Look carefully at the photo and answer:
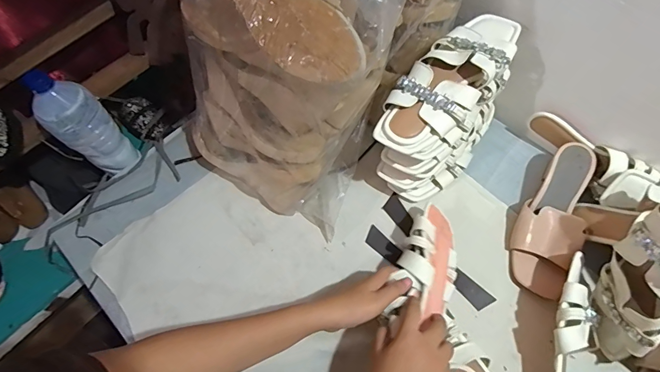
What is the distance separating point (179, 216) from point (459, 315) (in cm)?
45.8

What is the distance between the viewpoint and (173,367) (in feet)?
1.177

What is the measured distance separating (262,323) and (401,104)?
327 mm

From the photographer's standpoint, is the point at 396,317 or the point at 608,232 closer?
the point at 396,317

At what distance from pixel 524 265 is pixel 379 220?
22.7 centimetres

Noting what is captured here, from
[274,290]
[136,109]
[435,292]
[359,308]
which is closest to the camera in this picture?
[359,308]

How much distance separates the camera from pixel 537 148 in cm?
65.4

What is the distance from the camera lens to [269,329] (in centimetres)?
40.7

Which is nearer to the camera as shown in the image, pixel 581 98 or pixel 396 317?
pixel 396 317

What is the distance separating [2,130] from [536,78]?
83.7 cm

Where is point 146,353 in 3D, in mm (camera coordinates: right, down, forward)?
(-170, 155, 352)

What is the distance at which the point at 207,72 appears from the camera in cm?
52.0

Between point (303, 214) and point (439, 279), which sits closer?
point (439, 279)

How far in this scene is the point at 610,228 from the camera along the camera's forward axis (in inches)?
21.32

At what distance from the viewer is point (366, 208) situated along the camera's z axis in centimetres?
62.8

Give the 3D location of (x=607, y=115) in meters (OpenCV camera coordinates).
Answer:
(0.394, -0.101, 0.539)

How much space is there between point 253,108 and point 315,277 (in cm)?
26.8

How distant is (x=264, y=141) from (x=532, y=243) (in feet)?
1.383

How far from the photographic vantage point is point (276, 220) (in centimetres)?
61.2

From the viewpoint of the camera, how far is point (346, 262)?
1.938 feet

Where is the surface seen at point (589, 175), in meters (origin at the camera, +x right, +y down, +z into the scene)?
(0.390, -0.016, 0.571)

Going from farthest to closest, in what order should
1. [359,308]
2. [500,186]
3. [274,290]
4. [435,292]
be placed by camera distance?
[500,186] → [274,290] → [435,292] → [359,308]

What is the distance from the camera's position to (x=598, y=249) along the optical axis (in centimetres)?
55.0
